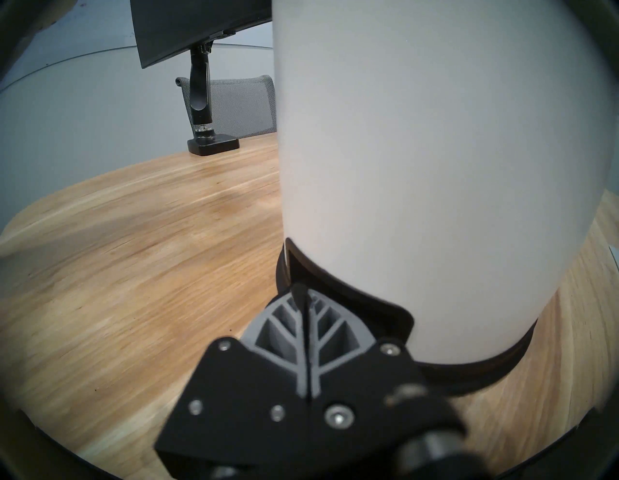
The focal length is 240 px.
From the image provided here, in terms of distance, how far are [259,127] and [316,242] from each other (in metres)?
1.123

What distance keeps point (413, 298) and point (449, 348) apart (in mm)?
32

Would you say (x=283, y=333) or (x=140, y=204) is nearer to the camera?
(x=283, y=333)

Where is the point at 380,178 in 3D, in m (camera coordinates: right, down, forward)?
(0.022, -0.017, 0.068)

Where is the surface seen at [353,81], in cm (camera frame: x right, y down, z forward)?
(1.3, -4.3, 6.2)

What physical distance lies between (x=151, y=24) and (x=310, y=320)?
766 millimetres

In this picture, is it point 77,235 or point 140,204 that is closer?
point 77,235

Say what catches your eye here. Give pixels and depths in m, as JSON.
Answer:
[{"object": "black pedal", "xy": [368, 308], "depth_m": 0.087}]

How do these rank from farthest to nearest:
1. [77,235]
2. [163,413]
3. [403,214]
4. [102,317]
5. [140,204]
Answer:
[140,204] > [77,235] > [102,317] > [163,413] > [403,214]

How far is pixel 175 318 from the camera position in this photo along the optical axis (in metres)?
0.136

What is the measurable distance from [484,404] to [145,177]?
492 millimetres

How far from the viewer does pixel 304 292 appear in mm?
106

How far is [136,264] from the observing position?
0.584 ft

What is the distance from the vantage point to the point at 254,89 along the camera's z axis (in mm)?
1017

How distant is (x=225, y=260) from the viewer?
7.24 inches

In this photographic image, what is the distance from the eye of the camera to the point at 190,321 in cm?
13.4

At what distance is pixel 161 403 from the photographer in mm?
93

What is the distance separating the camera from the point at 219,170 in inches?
15.24
